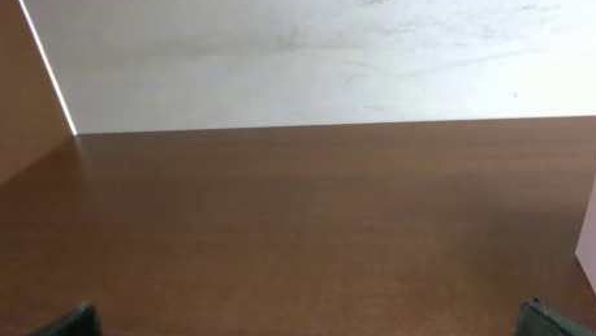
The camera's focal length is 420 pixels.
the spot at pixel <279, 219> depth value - 0.437 m
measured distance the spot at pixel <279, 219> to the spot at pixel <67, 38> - 0.464 m
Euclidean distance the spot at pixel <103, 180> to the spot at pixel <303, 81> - 0.303 m
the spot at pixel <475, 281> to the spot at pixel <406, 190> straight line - 0.145 m
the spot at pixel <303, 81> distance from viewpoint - 0.610 m
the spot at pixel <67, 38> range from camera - 0.650 m
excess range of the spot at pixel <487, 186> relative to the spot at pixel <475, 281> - 0.113 m
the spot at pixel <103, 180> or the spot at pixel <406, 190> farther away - the spot at pixel <103, 180>
